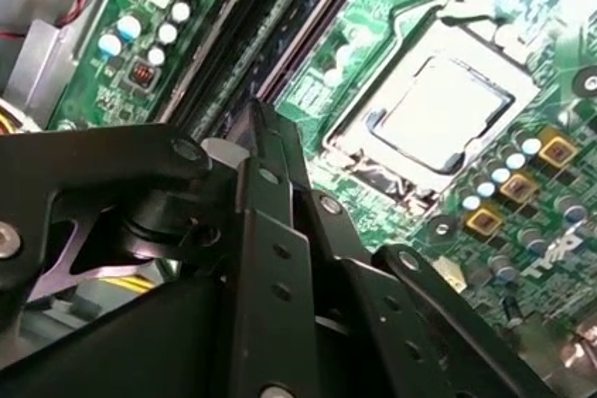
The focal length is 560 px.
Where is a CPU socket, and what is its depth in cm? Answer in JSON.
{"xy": [447, 94], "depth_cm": 19.2}
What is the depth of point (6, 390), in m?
0.058
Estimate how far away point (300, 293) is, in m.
0.084
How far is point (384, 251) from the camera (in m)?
0.122
